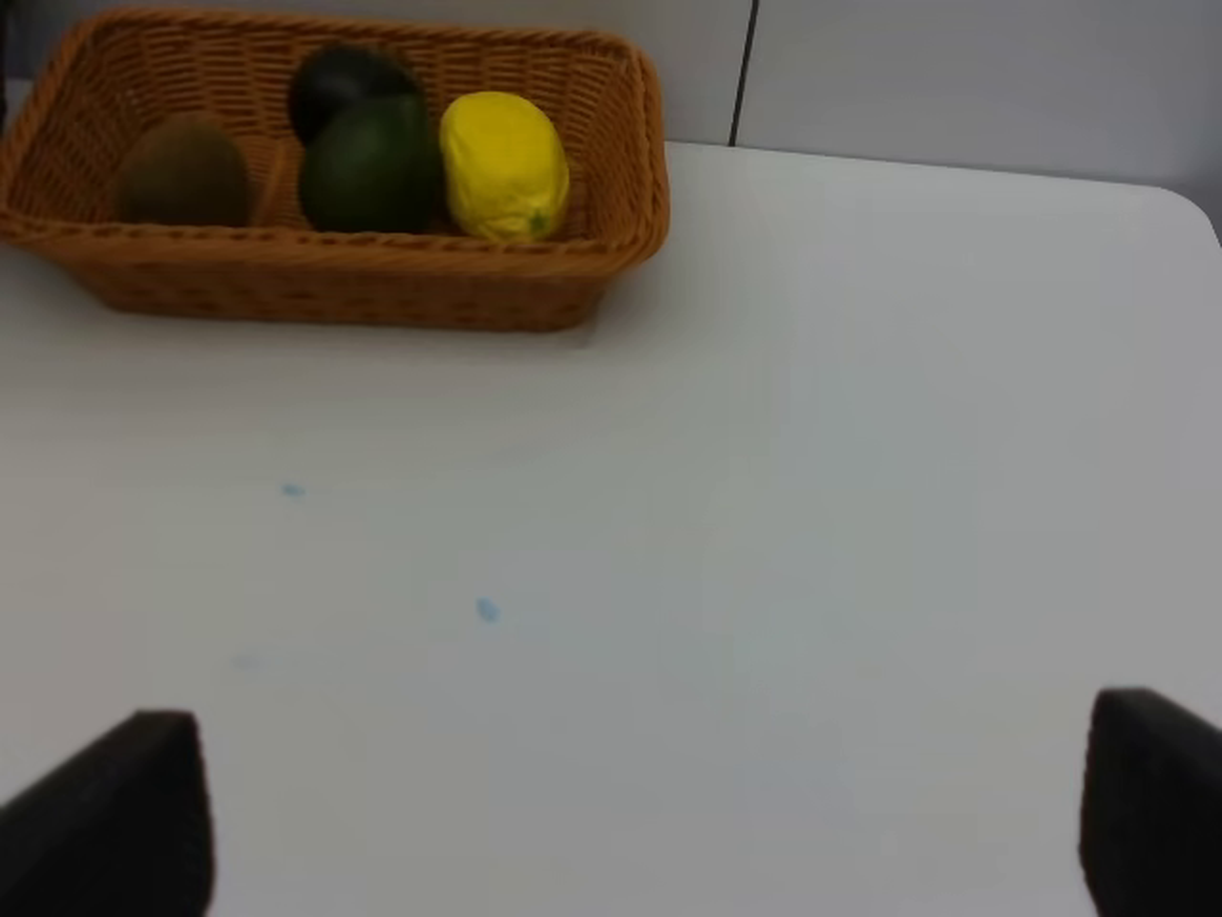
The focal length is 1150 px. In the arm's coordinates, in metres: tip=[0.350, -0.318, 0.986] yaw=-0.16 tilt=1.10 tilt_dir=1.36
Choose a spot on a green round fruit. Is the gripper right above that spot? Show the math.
Green round fruit: at (371, 170)
Where the gripper would land: below the picture
Error right in the picture ~ -0.090 m
Error up in the picture ~ 0.388 m
Picture right, in the arm's axes = (cos(yaw), sin(yaw)) = (cos(-0.16), sin(-0.16)) = (0.987, -0.159)
Picture up, in the arm's axes = (-sin(yaw), cos(yaw)) = (0.159, 0.987)
Move = error right * picture right + error up * picture up = -0.090 * (0.987, -0.159) + 0.388 * (0.159, 0.987) = (-0.027, 0.397) m
Goal = tip + move = (0.350, -0.318) + (-0.027, 0.397) = (0.323, 0.079) m
Distance to move = sqrt((-0.027)**2 + 0.397**2) = 0.398 m
Lined up (within 0.02 m)? 0.398 >= 0.02, so no
